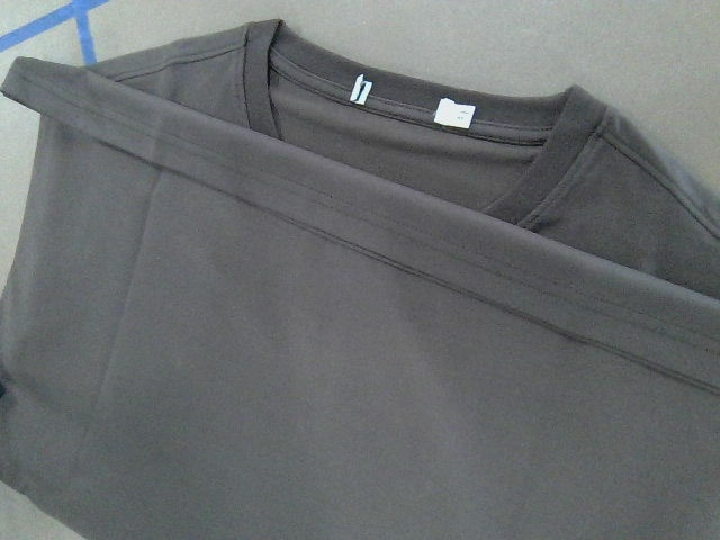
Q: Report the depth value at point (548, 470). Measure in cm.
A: 27.1 centimetres
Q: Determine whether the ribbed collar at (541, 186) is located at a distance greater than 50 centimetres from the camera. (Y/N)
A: N
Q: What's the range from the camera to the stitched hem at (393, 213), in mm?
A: 287 millimetres
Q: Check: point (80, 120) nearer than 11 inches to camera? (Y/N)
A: N
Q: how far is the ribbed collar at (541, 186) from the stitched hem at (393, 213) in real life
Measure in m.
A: 0.078 metres
